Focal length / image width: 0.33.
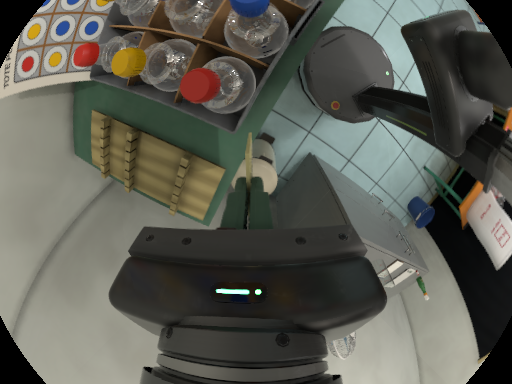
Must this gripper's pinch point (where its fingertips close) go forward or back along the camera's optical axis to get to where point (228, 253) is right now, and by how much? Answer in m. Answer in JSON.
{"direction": "back", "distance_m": 0.099}

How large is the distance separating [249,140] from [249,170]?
4.7cm

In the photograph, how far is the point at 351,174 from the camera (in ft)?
4.03

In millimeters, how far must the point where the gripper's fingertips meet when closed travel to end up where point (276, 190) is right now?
1208

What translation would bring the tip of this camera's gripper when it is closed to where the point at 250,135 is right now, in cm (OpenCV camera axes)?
(0.0, -5.8, 2.3)

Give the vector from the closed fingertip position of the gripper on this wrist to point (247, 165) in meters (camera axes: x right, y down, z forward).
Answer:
(-0.001, -0.015, -0.033)

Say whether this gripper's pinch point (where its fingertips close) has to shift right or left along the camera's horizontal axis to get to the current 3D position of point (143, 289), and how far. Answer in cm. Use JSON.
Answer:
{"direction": "left", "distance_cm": 3.5}

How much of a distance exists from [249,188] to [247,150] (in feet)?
0.10

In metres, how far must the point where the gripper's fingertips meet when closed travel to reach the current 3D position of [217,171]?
0.22

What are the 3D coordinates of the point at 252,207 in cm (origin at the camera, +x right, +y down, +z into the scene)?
(-0.2, 1.0, 11.6)

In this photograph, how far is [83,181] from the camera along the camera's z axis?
0.46 metres

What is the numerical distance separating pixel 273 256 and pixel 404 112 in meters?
0.66

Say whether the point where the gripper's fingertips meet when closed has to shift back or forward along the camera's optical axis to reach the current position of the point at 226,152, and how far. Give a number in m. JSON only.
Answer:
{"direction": "forward", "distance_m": 0.183}

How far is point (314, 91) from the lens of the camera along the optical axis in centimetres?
70.8

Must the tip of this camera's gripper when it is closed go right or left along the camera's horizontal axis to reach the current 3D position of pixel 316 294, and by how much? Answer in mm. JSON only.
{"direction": "right", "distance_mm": 26}

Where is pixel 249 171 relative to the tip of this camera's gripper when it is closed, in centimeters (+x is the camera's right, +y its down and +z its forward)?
(0.1, -1.0, -3.1)

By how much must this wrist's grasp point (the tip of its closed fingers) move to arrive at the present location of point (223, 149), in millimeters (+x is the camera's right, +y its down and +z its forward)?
(-61, -82, 180)

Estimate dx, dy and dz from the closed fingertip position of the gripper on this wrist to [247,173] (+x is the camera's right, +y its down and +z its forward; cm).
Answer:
(-0.1, -0.9, -3.0)

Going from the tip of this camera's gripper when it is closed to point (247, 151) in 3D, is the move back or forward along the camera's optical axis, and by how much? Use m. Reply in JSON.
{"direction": "back", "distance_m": 0.034}

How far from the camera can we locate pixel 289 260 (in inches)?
2.41
